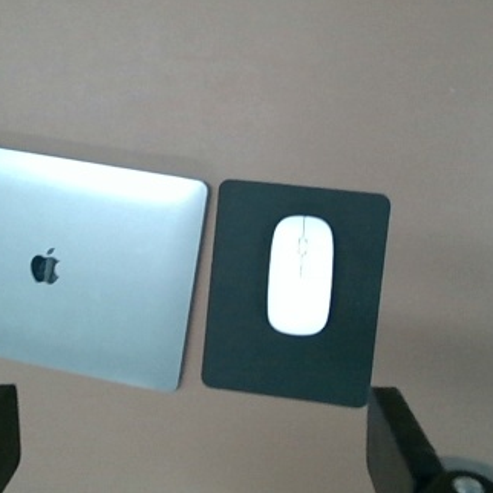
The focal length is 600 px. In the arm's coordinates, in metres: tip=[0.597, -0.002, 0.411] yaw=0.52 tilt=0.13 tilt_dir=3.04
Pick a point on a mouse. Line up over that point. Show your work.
Mouse: at (300, 273)
Where the gripper would land: (267, 252)
Error right in the image ≈ 0.032 m
Error up in the image ≈ -0.017 m
Image right, in the arm's axes = (cos(yaw), sin(yaw)) = (cos(0.52), sin(0.52)) = (0.868, 0.497)
Image up, in the arm's axes = (-sin(yaw), cos(yaw)) = (-0.497, 0.868)
Move = error right × image right + error up × image up = 0.032 × (0.868, 0.497) + (-0.017) × (-0.497, 0.868) = (0.036, 0.001) m
Goal = tip + move = (0.597, -0.002) + (0.036, 0.001) = (0.633, -0.001) m
Distance to move = √(0.036² + 0.001²) = 0.036 m
Lined up before moving (within 0.02 m)? 0.036 ≥ 0.02, so no
